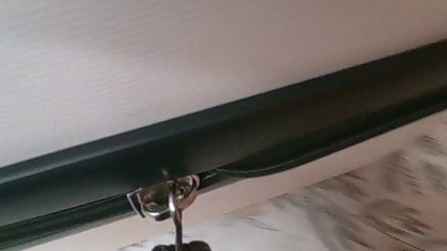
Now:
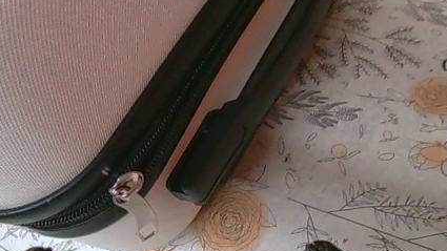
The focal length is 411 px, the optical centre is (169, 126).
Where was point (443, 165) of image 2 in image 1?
out of view
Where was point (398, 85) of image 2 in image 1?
out of view
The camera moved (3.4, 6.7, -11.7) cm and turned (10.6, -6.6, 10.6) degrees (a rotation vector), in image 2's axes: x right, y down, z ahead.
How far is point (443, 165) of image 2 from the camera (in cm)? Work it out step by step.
Match in image 1: out of view, so can't triangulate
Depth: about 21.7 cm
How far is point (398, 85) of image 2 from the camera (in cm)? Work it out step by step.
Match in image 1: out of view, so can't triangulate
Depth: about 24.9 cm
